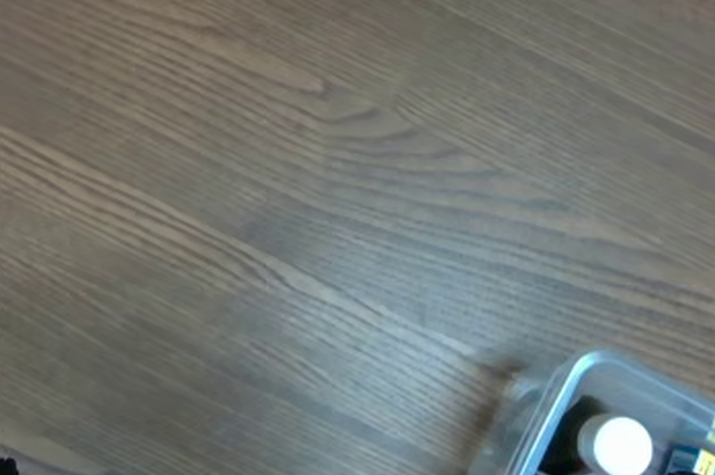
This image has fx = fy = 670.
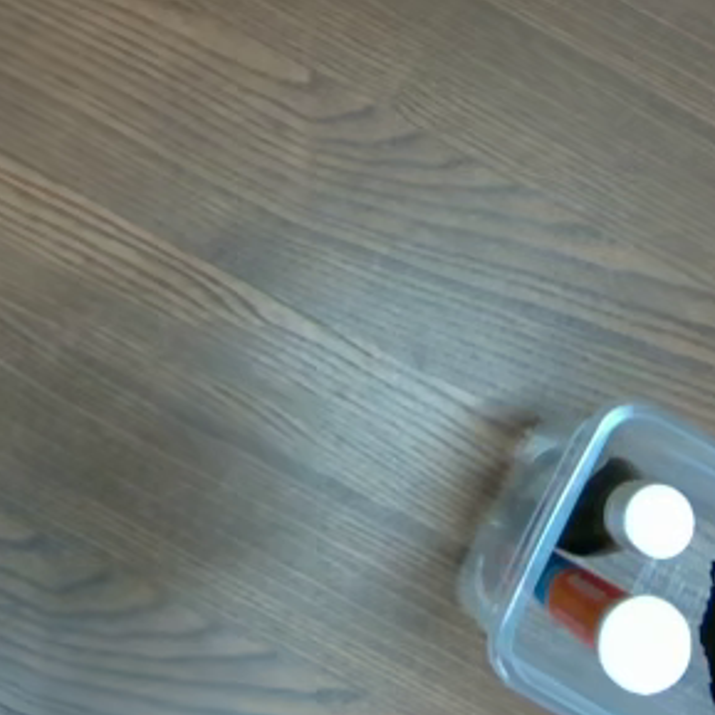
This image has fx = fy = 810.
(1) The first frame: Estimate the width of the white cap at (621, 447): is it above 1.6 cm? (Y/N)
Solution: Y
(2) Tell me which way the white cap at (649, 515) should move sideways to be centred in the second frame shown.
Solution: left
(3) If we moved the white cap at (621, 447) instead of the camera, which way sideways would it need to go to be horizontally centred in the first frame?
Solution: left
